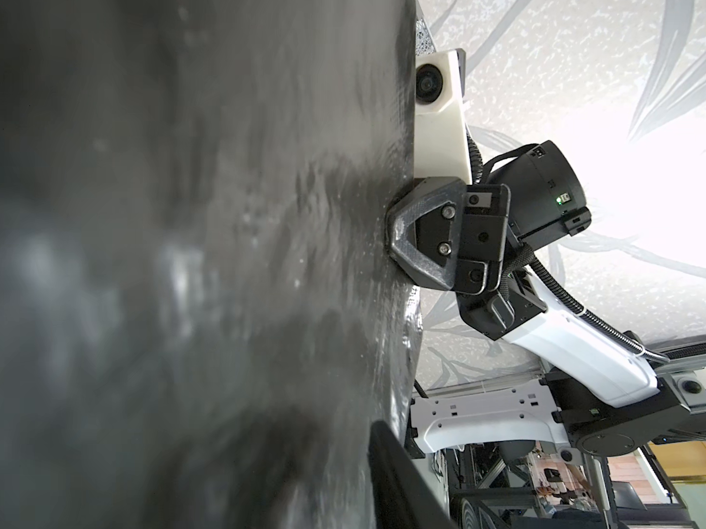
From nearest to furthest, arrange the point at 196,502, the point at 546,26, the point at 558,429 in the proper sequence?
the point at 196,502
the point at 558,429
the point at 546,26

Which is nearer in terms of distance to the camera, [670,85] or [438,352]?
[670,85]

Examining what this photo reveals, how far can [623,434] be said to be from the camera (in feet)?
1.361

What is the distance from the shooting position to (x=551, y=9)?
1.806 feet

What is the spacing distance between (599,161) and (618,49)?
16.5 centimetres

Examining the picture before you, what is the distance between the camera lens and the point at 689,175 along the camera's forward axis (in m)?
0.632

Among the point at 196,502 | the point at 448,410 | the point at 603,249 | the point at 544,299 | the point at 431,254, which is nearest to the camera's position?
the point at 196,502

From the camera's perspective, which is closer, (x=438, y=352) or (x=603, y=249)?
(x=603, y=249)

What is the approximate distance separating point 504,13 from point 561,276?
48.6cm

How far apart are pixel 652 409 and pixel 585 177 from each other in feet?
1.336

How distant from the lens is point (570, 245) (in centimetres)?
71.4

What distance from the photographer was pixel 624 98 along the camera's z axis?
59.2 cm

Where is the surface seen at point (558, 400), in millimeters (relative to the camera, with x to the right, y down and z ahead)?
(263, 166, 471)

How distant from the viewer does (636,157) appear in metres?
0.629

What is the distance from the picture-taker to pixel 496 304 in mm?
308

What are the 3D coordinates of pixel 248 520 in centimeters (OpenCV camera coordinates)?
(-2.3, 5.3, 7.0)

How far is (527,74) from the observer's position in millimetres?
593

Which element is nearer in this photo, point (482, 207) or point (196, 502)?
point (196, 502)

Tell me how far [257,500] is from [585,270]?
0.820m

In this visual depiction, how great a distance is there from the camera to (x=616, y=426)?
41.1 cm

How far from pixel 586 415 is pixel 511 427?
0.288ft

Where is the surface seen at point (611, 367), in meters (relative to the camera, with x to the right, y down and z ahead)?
(0.266, 0.101, 0.384)

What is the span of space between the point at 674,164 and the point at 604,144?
113 mm
